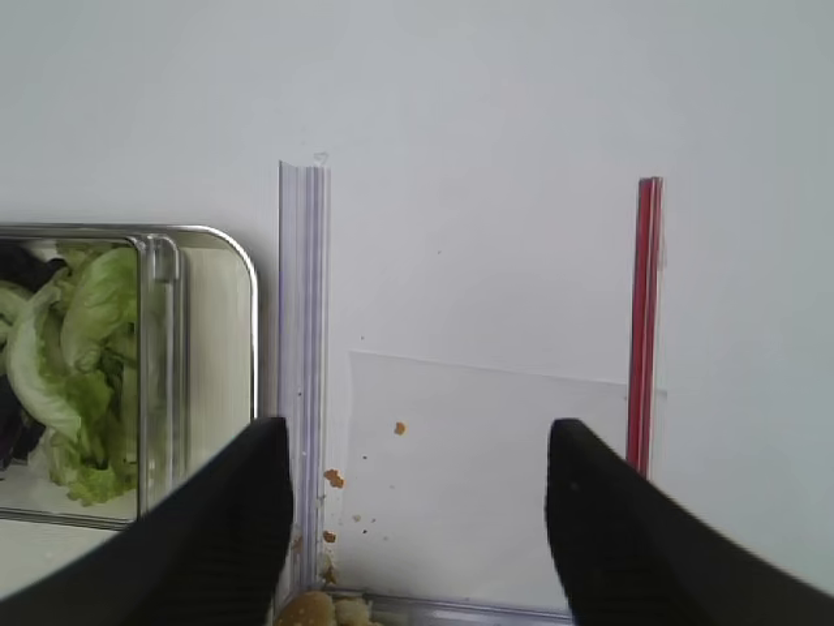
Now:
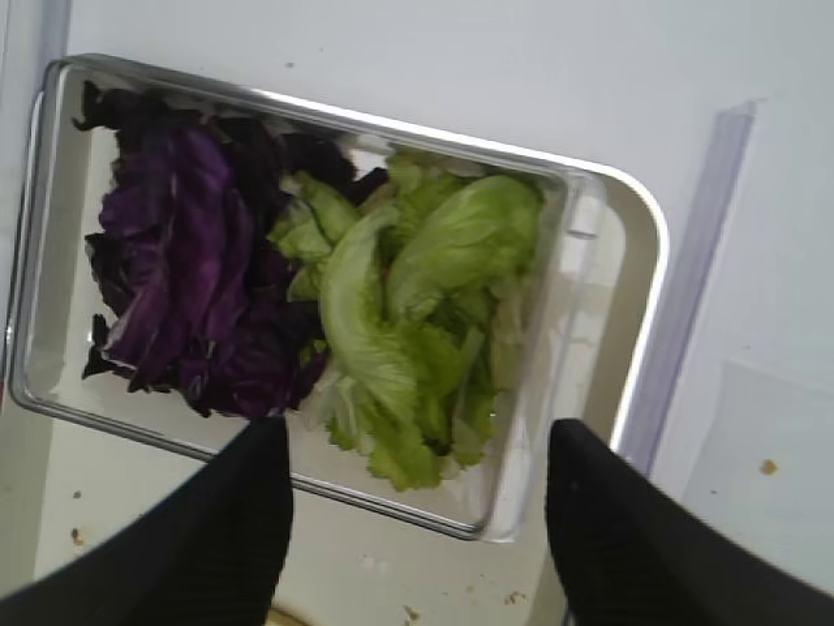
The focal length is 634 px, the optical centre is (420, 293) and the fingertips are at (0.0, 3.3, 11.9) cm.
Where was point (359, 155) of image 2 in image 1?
[42, 252]
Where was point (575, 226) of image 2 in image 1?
[154, 275]
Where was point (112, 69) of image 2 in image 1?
out of view
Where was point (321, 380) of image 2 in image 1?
[43, 434]
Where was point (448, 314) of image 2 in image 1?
[111, 360]
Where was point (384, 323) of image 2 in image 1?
[59, 377]
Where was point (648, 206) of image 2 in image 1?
[234, 246]
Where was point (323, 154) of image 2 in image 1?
[12, 257]
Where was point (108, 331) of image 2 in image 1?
out of view
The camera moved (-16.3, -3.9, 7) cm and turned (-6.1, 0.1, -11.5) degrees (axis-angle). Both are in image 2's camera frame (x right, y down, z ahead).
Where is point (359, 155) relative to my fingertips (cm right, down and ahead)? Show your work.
Match in image 1: (42, 252)
Lens distortion: small
Corrected for the turn = (42, 252) rotated by (6.1, -0.1, 11.5) degrees = (56, 107)
Disparity in x = 56 - 359 = -303 px
Pixels from centre = 56 - 420 = -364 px
Depth = (focal length * move right - pixels from centre * move ahead) / disparity = (634 * (-16.3) - (-364) * 7) / (-303) = (-10334.2 - (-2548)) / (-303) = -7786.2 / (-303) = 25.7 cm
Right of the camera = (x - centre x) * depth / focal length = (359 - 420) * 25.7 / 634 = -2.5 cm
Down from the camera = (y - centre y) * depth / focal length = (155 - 293) * 25.7 / 634 = -5.6 cm
From the fingertips = (right, down, depth) - fingertips = (-2.5, -5.6, 25.7) - (0.0, 3.3, 11.9) = (-2.5, -8.9, 13.8) cm
Between the fingers? no
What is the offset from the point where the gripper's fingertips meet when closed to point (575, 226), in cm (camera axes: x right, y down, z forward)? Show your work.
Match in image 1: (154, 275)
Lens distortion: small
Corrected for the turn = (154, 275) rotated by (6.1, -0.1, 11.5) degrees = (165, 154)
Disparity in x = 165 - 575 = -410 px
Pixels from centre = 165 - 420 = -255 px
Depth = (focal length * move right - pixels from centre * move ahead) / disparity = (634 * (-16.3) - (-255) * 7) / (-410) = (-10334.2 - (-1785)) / (-410) = -8549.2 / (-410) = 20.9 cm
Right of the camera = (x - centre x) * depth / focal length = (575 - 420) * 20.9 / 634 = 5.1 cm
Down from the camera = (y - centre y) * depth / focal length = (226 - 293) * 20.9 / 634 = -2.2 cm
From the fingertips = (right, down, depth) - fingertips = (5.1, -2.2, 20.9) - (0.0, 3.3, 11.9) = (5.1, -5.5, 9.0) cm
Between the fingers? no
